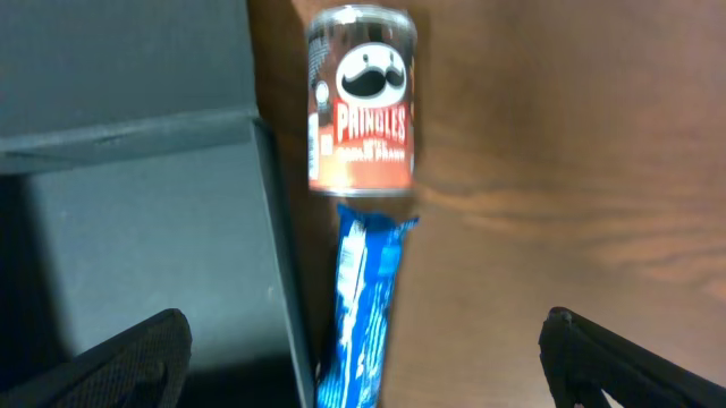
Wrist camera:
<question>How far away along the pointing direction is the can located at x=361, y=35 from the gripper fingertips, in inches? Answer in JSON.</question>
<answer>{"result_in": 5.8}</answer>
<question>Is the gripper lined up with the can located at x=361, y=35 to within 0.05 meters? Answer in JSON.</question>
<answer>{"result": false}</answer>
